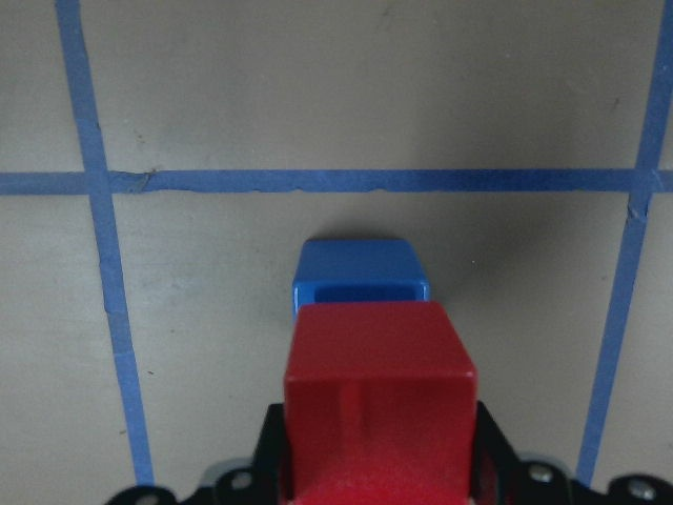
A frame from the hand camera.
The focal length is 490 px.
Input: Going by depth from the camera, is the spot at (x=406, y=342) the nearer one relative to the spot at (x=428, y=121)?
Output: Yes.
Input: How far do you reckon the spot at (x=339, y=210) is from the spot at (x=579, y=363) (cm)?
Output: 14.1 cm.
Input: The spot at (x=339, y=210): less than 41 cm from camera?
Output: Yes.
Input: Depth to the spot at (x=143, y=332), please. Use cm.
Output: 23.5 cm.
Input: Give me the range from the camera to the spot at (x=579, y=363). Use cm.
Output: 23.9 cm.
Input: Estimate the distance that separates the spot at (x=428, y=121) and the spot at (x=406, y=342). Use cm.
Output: 10.3 cm.
